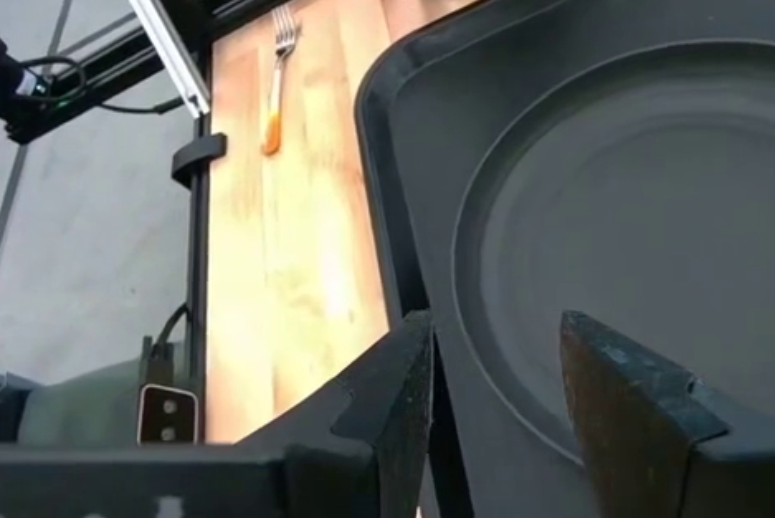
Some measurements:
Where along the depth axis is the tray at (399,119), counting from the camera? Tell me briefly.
The depth is 42.4 centimeters.

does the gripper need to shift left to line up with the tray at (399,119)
yes

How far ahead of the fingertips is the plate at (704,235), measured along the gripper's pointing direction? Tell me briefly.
Still 17.9 centimeters.

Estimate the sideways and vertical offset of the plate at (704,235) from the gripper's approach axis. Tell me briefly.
Go 12.7 centimeters to the right and 4.6 centimeters down.

